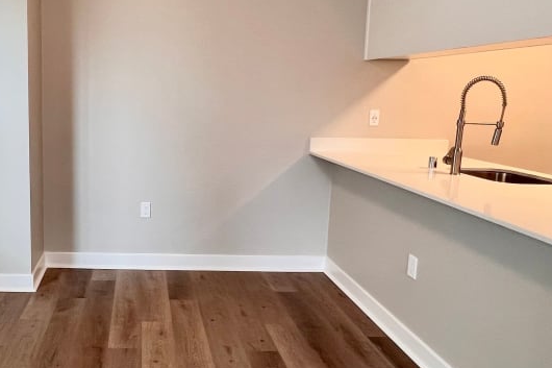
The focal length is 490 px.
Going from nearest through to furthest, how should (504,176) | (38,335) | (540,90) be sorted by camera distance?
(38,335)
(504,176)
(540,90)

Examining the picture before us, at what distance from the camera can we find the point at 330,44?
3698 mm

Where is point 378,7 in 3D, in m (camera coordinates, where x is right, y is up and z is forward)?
(0.63, 1.19, 3.56)

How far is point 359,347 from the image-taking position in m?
2.94

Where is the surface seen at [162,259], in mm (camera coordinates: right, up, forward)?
(-875, -568, 3683)

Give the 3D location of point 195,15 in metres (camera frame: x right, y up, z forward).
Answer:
(-0.58, 1.20, 3.40)

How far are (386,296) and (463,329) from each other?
677mm

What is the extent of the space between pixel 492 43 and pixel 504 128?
1.50 metres

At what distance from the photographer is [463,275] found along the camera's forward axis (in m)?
2.55

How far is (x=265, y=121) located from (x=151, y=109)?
0.83 m

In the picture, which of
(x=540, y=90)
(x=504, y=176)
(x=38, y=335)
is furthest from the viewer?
(x=540, y=90)

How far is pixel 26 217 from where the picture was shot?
2.93 meters

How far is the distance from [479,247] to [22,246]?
8.31 feet

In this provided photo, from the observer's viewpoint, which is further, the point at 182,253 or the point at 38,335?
the point at 182,253

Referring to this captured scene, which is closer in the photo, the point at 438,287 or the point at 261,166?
the point at 438,287

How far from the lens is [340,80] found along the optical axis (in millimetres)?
3761

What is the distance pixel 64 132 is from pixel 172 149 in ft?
2.63

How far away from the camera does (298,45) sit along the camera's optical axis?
3645mm

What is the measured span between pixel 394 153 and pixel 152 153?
67.7 inches

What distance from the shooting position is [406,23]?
10.6 feet

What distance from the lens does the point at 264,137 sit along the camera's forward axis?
12.2 ft

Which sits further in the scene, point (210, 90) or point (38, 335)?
point (210, 90)

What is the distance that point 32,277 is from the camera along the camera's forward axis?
9.93 ft
